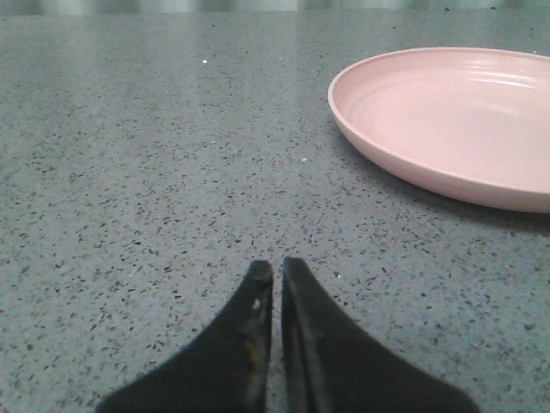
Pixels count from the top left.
So how far away from us is point (195, 340) in this picture?
(a) 3 inches
(b) 1 inch
(c) 2 inches
(d) 5 inches

a

In this photo, does point (210, 315) lie less than 10 inches from the point the shot was taken from?
(a) No
(b) Yes

b

More than 13 inches between the camera and point (90, 324)?
(a) Yes
(b) No

b

Which is the far one, point (283, 332) or point (516, 317)?
(a) point (516, 317)
(b) point (283, 332)

a

